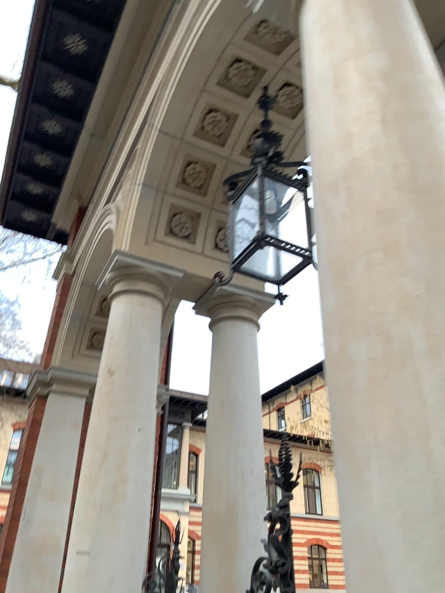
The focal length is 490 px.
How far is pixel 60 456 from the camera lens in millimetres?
4516

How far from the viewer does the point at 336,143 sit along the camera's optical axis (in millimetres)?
1156

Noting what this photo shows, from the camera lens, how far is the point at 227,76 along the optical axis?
316 centimetres

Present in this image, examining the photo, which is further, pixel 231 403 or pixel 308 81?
pixel 231 403

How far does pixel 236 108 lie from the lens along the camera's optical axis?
3.32 m

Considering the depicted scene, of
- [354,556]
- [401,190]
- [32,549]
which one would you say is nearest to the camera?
[354,556]

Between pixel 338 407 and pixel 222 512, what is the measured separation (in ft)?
7.10

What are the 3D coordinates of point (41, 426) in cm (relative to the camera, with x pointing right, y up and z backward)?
(-170, -128, -465)

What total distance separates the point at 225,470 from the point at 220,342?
0.82m

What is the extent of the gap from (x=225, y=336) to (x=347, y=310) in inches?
95.3

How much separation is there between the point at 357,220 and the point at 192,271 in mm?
2443

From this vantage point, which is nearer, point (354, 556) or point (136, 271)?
point (354, 556)

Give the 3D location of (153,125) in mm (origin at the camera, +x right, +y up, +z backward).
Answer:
(-467, 1128, -3363)

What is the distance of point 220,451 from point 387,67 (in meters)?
2.34

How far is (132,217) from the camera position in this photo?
133 inches

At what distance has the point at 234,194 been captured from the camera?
276 cm

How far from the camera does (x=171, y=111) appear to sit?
3.28 metres

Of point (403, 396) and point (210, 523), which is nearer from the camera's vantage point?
point (403, 396)

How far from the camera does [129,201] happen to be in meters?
3.45

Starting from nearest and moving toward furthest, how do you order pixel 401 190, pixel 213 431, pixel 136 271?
pixel 401 190 → pixel 213 431 → pixel 136 271

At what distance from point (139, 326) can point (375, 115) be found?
2.17m

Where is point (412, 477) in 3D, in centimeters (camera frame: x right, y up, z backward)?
(28, -27, -73)

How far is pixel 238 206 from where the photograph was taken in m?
2.72
